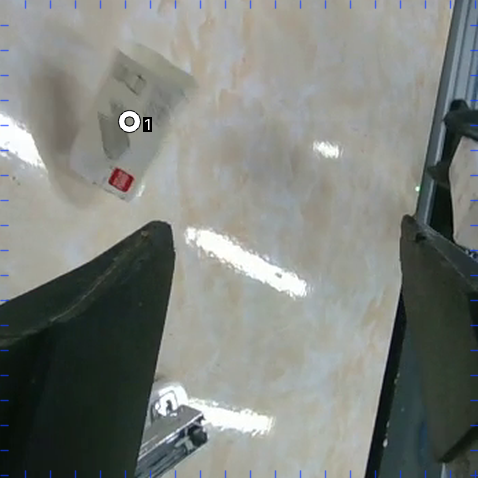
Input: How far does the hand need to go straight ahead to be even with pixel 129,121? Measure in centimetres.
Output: Roughly 6 cm.
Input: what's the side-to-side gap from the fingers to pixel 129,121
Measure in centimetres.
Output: Just about 6 cm left.
